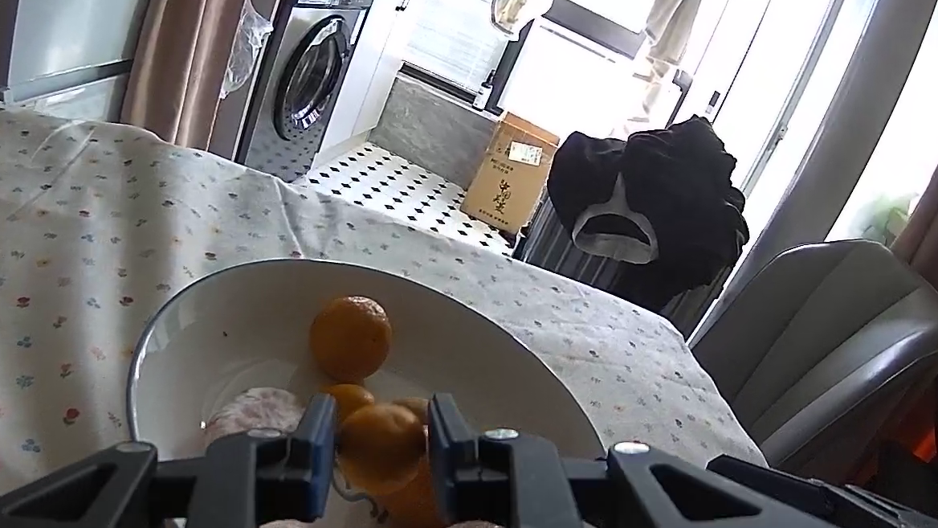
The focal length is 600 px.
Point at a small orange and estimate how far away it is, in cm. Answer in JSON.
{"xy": [350, 337], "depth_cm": 26.6}
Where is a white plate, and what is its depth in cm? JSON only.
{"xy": [234, 329], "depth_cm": 25.8}
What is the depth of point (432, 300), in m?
0.309
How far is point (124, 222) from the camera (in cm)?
33.2
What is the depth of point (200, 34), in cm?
109.9
